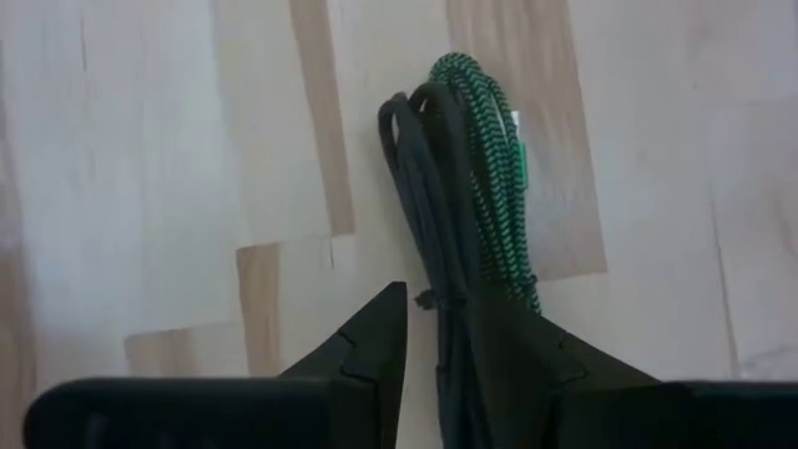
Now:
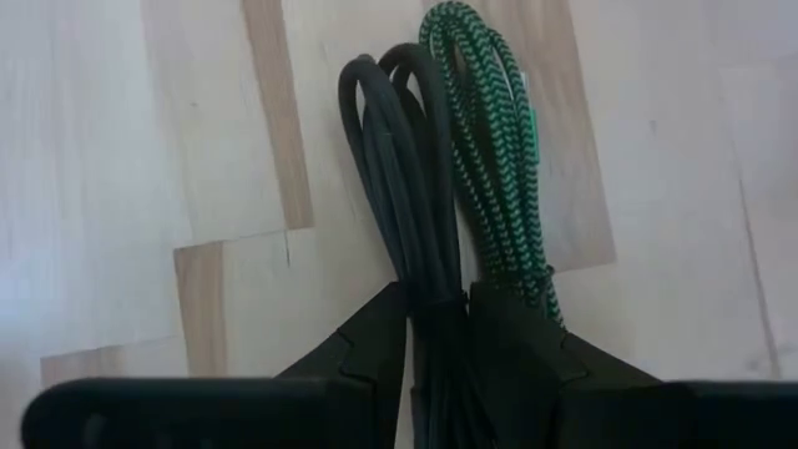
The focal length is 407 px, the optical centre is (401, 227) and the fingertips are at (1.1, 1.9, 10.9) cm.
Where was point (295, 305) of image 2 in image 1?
[337, 299]
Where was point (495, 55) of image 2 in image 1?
[492, 100]
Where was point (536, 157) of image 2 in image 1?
[525, 185]
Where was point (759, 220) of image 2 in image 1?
[727, 243]
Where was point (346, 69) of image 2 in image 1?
[383, 106]
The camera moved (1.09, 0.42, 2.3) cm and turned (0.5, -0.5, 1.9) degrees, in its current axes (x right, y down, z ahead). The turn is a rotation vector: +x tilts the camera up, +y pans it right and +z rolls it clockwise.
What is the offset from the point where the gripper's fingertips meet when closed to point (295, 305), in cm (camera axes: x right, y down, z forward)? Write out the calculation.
Match in image 1: (337, 299)
Lens distortion: small
Without the rotation = (337, 299) rotated by (-0.5, 0.5, -1.9) degrees = (343, 305)
Disparity in x = 343 - 295 = 48 px
Pixels from centre = 343 - 401 = -58 px
Depth = (focal length · move right - pixels from centre · move ahead) / disparity = (407 · 1.09 - (-58) · 2.3) / 48 = (443.63 - (-133.4)) / 48 = 577.03 / 48 = 12.0 cm
Right of the camera = (x - centre x) · depth / focal length = (295 - 401) · 12.0 / 407 = -3.1 cm
Down from the camera = (y - centre y) · depth / focal length = (305 - 227) · 12.0 / 407 = 2.3 cm
From the fingertips = (right, down, depth) - fingertips = (-3.1, 2.3, 12.0) - (1.1, 1.9, 10.9) = (-4.2, 0.4, 1.1) cm
Between the fingers? maybe
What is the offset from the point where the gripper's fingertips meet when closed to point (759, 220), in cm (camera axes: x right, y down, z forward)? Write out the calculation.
Match in image 1: (727, 243)
Lens distortion: small
Without the rotation = (727, 243) rotated by (-0.5, 0.5, -1.9) degrees = (733, 236)
Disparity in x = 733 - 759 = -26 px
Pixels from centre = 733 - 401 = 332 px
Depth = (focal length · move right - pixels from centre · move ahead) / disparity = (407 · 1.09 - 332 · 2.3) / (-26) = (443.63 - 763.6) / (-26) = -319.97 / (-26) = 12.3 cm
Right of the camera ≈ 11.0 cm
Down from the camera ≈ -0.2 cm
From the fingertips = (right, down, depth) - fingertips = (11.0, -0.2, 12.3) - (1.1, 1.9, 10.9) = (9.9, -2.1, 1.4) cm
Between the fingers? no
